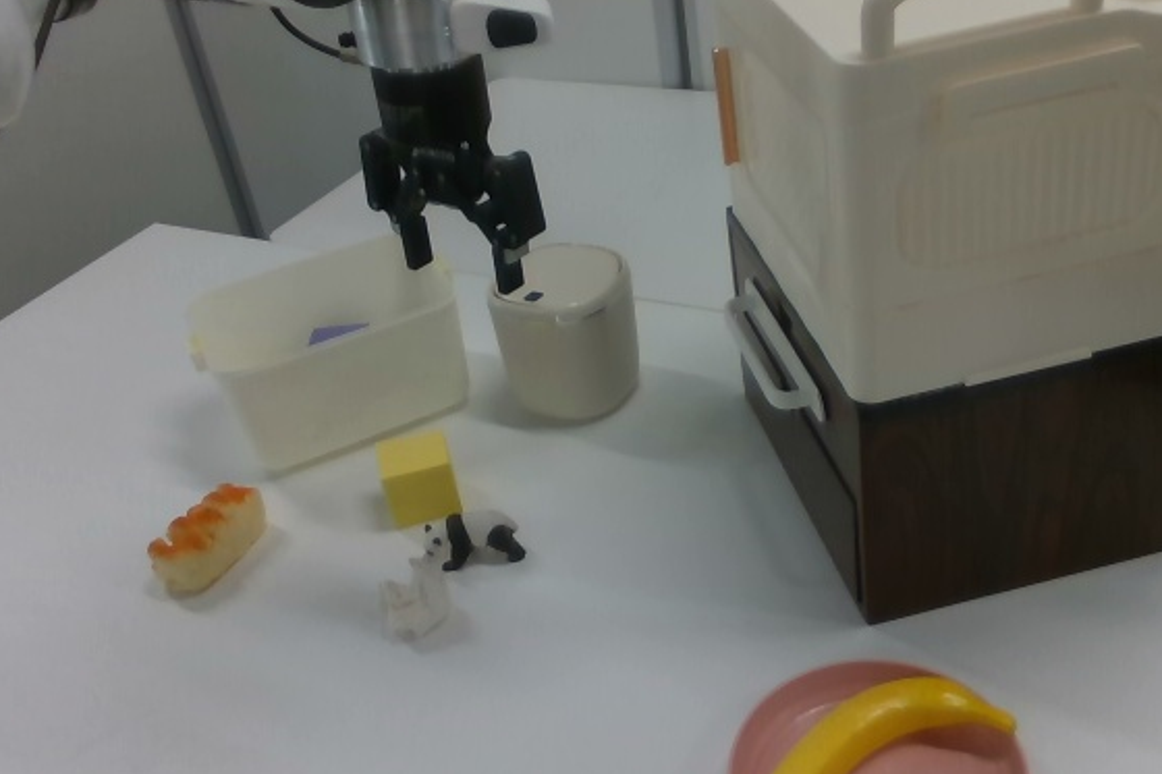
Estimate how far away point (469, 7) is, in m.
0.798
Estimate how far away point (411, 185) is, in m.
0.888
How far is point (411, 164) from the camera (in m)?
0.875
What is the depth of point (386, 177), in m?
0.922
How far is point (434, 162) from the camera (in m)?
0.872
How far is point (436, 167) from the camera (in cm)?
87.2
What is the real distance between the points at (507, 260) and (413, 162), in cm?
9.4
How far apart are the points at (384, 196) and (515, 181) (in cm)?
13.9
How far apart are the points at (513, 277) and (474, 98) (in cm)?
12.6
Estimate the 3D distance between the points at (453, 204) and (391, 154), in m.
0.067
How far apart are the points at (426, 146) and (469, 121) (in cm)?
3.3
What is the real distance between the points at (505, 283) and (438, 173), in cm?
8.9
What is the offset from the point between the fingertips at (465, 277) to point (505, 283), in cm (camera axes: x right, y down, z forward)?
3.3, 0.7, -3.7
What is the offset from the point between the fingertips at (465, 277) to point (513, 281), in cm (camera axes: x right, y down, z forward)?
3.9, 0.6, -4.0
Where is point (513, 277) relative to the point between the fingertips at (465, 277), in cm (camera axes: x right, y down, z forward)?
3.9, 0.3, -4.2
